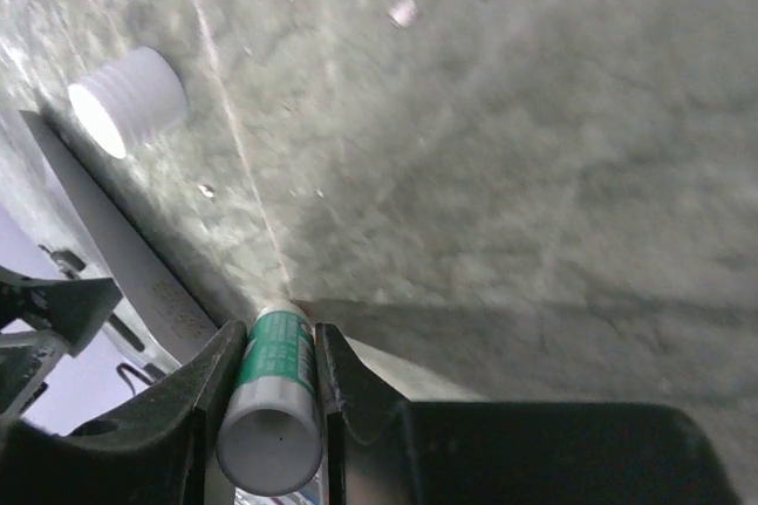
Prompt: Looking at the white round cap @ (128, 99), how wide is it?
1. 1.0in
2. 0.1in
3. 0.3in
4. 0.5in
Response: 1

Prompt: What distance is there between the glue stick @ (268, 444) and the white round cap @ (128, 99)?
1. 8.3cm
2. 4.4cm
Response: 1

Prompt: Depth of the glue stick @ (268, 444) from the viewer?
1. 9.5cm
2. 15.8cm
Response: 1

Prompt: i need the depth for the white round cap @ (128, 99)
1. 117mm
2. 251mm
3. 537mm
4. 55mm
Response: 1

